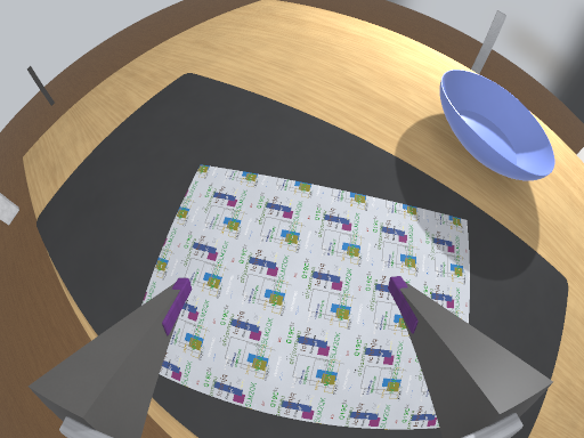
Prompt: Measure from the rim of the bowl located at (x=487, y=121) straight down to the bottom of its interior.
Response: 5.1 cm

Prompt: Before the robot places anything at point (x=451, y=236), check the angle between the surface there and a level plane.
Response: 0 deg

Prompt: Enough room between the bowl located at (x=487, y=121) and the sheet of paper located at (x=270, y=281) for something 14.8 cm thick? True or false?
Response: false

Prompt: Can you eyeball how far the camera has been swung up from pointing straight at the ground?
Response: 26 deg

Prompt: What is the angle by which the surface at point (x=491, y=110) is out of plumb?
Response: 48 deg

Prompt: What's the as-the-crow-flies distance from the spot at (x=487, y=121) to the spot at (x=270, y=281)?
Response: 39.9 cm

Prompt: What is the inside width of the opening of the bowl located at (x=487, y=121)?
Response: 19.6 cm

